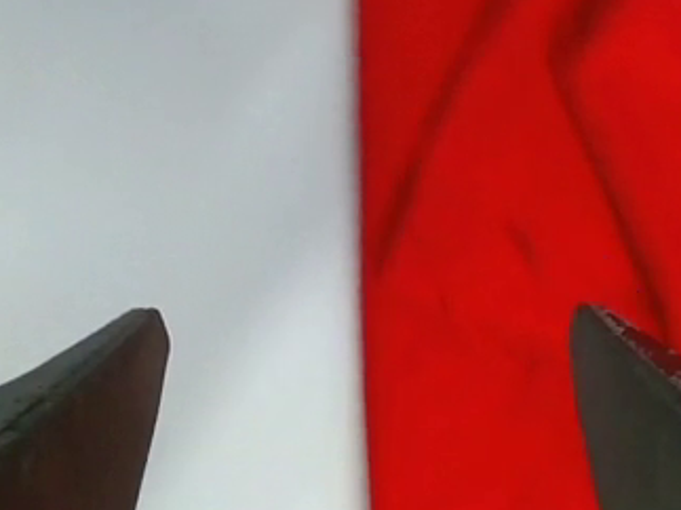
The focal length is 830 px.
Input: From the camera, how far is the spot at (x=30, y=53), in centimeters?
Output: 22.4 cm
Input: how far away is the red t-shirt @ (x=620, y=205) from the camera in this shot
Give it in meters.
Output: 0.269 m
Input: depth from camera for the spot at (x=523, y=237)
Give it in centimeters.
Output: 26.4 cm
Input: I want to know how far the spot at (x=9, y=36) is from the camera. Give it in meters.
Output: 0.222 m
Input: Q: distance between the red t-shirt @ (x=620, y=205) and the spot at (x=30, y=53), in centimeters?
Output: 19.0 cm
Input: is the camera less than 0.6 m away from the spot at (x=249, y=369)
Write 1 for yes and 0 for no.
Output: 1
